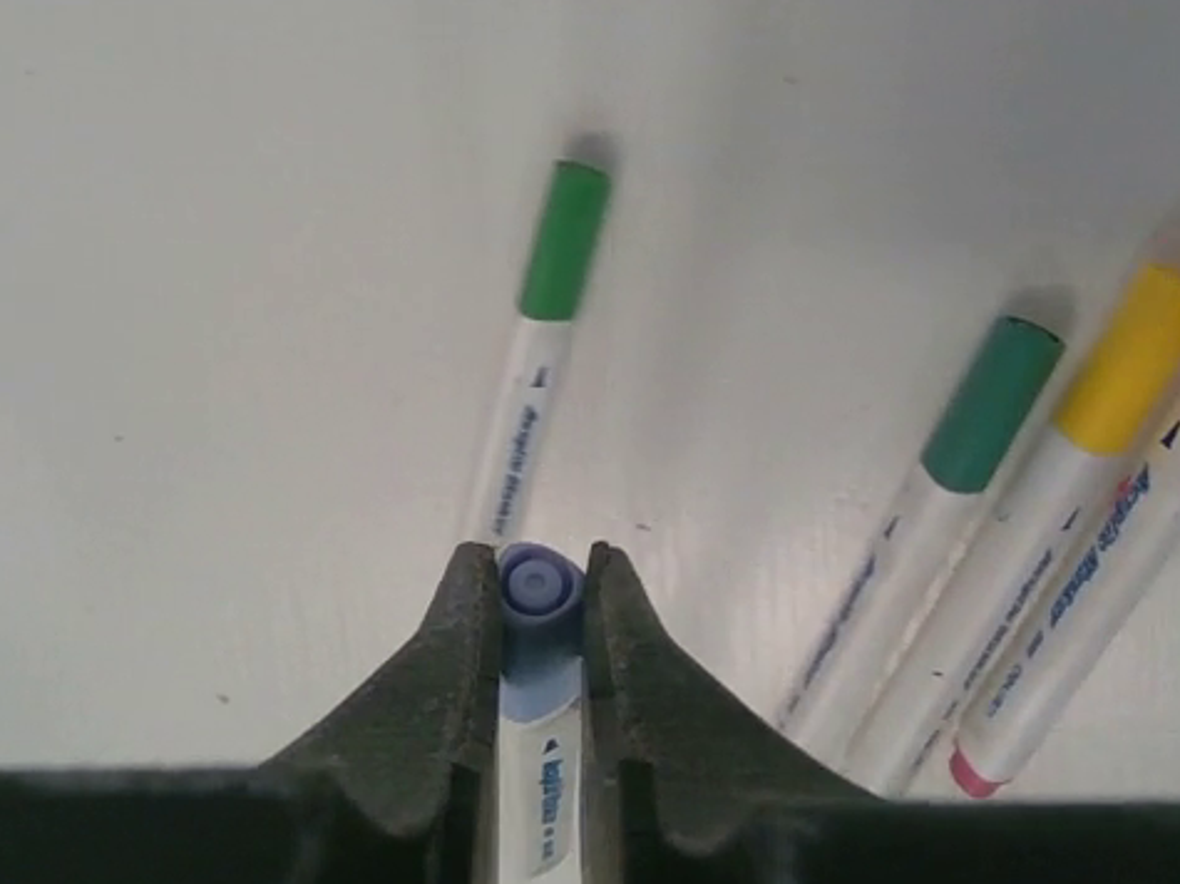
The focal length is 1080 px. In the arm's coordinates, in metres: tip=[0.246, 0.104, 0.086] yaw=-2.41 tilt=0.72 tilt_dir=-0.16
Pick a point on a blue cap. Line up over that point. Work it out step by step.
Blue cap: pixel (540, 594)
Going straight down, the gripper lands at: (736, 410)
Offset right in the image ≈ 0.010 m, ignoring height (the point only appears left of the landing spot because of the viewpoint)
Offset up in the image ≈ 0.007 m, ignoring height (the point only appears below the landing spot because of the viewpoint)
Image right, in the arm's axes = (cos(yaw), sin(yaw)) = (cos(-2.41), sin(-2.41)) = (-0.744, -0.668)
Image up, in the arm's axes = (-sin(yaw), cos(yaw)) = (0.668, -0.744)
Move = offset right × image right + offset up × image up = 0.010 × (-0.744, -0.668) + 0.007 × (0.668, -0.744) = (-0.003, -0.012) m
Target = tip + move = (0.246, 0.104) + (-0.003, -0.012) = (0.243, 0.092) m
Distance to move = √((-0.003)² + (-0.012)²) = 0.012 m
Already lined up (within 0.02 m)? 0.012 < 0.02, so yes
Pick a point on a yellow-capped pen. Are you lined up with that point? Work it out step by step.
Yellow-capped pen: pixel (1059, 512)
Going straight down, the gripper lands at: (736, 410)
Offset right in the image ≈ 0.061 m
Offset up in the image ≈ -0.005 m
Image right, in the arm's axes = (cos(yaw), sin(yaw)) = (cos(-2.41), sin(-2.41)) = (-0.744, -0.668)
Image up, in the arm's axes = (-sin(yaw), cos(yaw)) = (0.668, -0.744)
Move = offset right × image right + offset up × image up = 0.061 × (-0.744, -0.668) + (-0.005) × (0.668, -0.744) = (-0.049, -0.037) m
Target = tip + move = (0.246, 0.104) + (-0.049, -0.037) = (0.197, 0.067) m
Distance to move = √((-0.049)² + (-0.037)²) = 0.061 m
Lined up (within 0.02 m)? 0.061 ≥ 0.02, so no
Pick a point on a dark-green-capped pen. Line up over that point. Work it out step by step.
Dark-green-capped pen: pixel (930, 525)
Going straight down, the gripper lands at: (736, 410)
Offset right in the image ≈ 0.040 m
Offset up in the image ≈ -0.013 m
Image right, in the arm's axes = (cos(yaw), sin(yaw)) = (cos(-2.41), sin(-2.41)) = (-0.744, -0.668)
Image up, in the arm's axes = (-sin(yaw), cos(yaw)) = (0.668, -0.744)
Move = offset right × image right + offset up × image up = 0.040 × (-0.744, -0.668) + (-0.013) × (0.668, -0.744) = (-0.038, -0.017) m
Target = tip + move = (0.246, 0.104) + (-0.038, -0.017) = (0.208, 0.087) m
Distance to move = √((-0.038)² + (-0.017)²) = 0.042 m
Already lined up (within 0.02 m)? 0.042 ≥ 0.02, so no
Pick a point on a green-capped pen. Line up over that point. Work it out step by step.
Green-capped pen: pixel (530, 381)
Going straight down, the gripper lands at: (736, 410)
Offset right in the image ≈ -0.044 m
Offset up in the image ≈ 0.000 m
Image right, in the arm's axes = (cos(yaw), sin(yaw)) = (cos(-2.41), sin(-2.41)) = (-0.744, -0.668)
Image up, in the arm's axes = (-sin(yaw), cos(yaw)) = (0.668, -0.744)
Move = offset right × image right + offset up × image up = -0.044 × (-0.744, -0.668) + 0.000 × (0.668, -0.744) = (0.033, 0.029) m
Target = tip + move = (0.246, 0.104) + (0.033, 0.029) = (0.279, 0.133) m
Distance to move = √(0.033² + 0.029²) = 0.044 m
Already lined up (within 0.02 m)? 0.044 ≥ 0.02, so no
